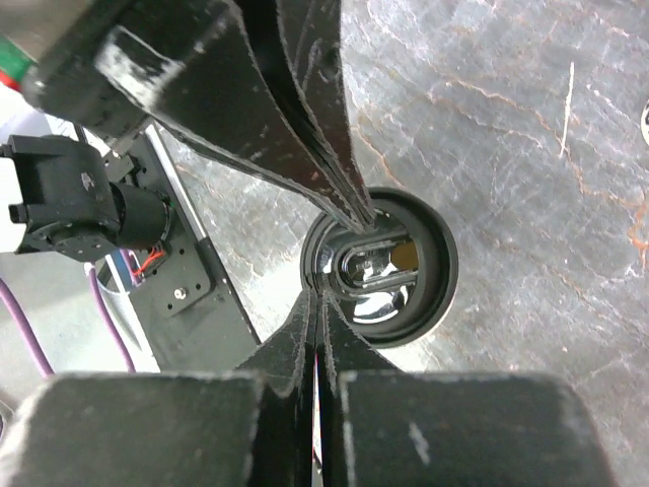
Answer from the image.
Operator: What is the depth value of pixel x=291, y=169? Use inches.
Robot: 4.5
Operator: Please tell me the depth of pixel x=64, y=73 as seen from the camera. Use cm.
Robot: 6.2
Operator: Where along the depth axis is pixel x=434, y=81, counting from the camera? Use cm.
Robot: 32.3
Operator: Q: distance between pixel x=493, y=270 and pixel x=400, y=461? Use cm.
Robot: 29.7
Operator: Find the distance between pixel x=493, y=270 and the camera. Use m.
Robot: 0.301
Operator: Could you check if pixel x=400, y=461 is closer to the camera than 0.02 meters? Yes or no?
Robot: no
